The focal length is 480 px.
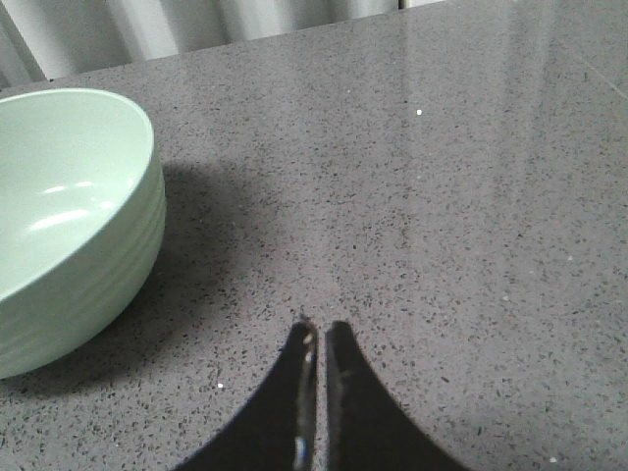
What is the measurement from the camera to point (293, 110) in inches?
17.47

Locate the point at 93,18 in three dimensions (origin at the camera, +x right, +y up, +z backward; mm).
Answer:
(-256, 237, -554)

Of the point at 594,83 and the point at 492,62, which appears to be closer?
the point at 594,83

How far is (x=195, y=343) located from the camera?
10.87 inches

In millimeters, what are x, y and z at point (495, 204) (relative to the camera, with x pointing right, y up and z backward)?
(118, 14, -321)

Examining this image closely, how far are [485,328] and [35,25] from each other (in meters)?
0.565

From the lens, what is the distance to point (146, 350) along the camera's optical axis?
0.277 m

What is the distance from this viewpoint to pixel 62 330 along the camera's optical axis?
0.748ft

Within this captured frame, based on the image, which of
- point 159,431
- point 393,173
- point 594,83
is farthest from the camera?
point 594,83

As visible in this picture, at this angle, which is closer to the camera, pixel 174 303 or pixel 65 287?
pixel 65 287

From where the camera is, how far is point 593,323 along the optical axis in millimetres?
251

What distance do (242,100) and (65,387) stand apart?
0.980 feet

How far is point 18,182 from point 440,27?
0.426 meters

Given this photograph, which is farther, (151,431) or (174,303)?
(174,303)

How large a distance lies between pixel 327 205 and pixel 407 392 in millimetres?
149

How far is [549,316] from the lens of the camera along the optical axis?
0.257 metres

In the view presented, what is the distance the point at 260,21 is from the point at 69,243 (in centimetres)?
36.4

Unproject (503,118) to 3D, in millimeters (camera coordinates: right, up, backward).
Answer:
(149, 86, -387)

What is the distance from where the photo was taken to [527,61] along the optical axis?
0.443 meters

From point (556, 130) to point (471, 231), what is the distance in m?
0.127

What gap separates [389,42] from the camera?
0.512 metres

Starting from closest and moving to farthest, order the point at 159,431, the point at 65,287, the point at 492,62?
the point at 65,287 → the point at 159,431 → the point at 492,62

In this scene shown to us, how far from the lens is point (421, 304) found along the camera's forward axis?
273 mm
